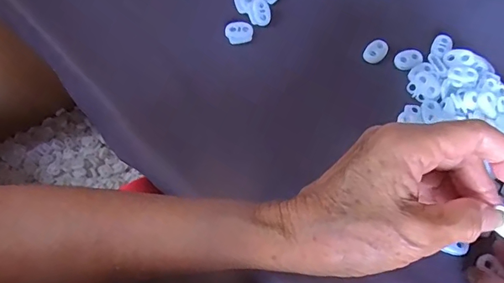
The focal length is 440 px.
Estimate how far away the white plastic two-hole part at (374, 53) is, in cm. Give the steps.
Edge pixels: (383, 40), (367, 62)
Actual size ≈ 2.2 cm
Size in pixels = √((383 − 367)² + (62 − 40)²) = 27 px
Distance = focal length × actual size / size in pixels = 440 × 2.2 / 27 = 35.9 cm
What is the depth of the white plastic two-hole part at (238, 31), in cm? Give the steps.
Edge pixels: (224, 32), (253, 32)
Actual size ≈ 2.4 cm
Size in pixels = 253 − 224 = 29 px
Distance = focal length × actual size / size in pixels = 440 × 2.4 / 29 = 36.4 cm
